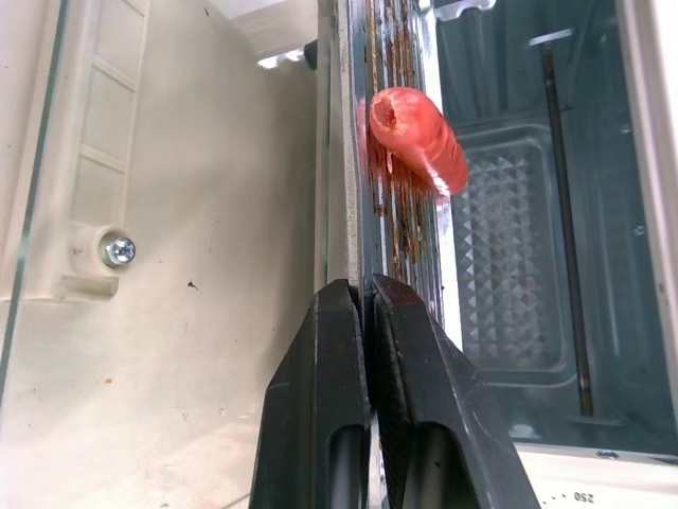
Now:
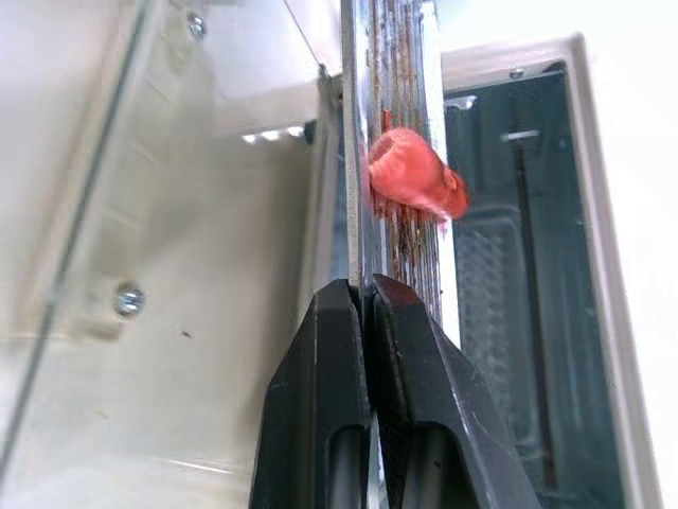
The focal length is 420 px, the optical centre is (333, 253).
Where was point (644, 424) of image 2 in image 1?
out of view
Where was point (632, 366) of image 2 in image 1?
out of view
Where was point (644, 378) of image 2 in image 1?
out of view
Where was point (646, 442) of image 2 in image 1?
out of view
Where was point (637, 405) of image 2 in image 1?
out of view
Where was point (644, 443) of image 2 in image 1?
out of view
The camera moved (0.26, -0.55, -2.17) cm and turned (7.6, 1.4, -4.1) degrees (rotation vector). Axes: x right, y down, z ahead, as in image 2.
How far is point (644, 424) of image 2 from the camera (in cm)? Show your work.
In image 1: out of view, so can't triangulate
Depth ~ 17.4 cm
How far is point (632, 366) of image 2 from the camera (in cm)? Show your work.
In image 1: out of view, so can't triangulate
Depth ~ 18.1 cm
